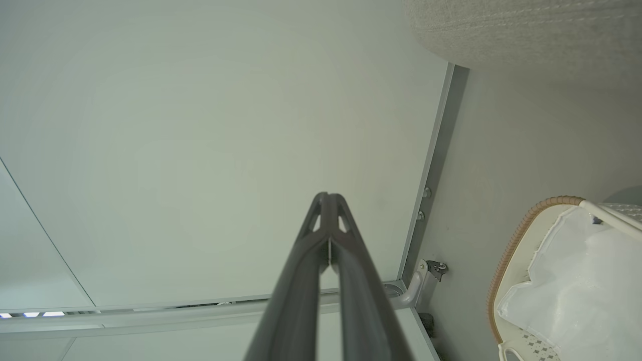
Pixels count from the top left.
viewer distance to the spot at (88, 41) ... 48.5 centimetres
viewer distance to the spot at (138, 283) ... 82.9 centimetres
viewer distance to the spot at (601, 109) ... 35.7 centimetres
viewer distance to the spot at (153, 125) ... 58.7 centimetres
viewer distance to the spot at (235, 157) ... 65.5 centimetres
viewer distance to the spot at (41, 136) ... 56.6 centimetres
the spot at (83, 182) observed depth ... 63.1 centimetres
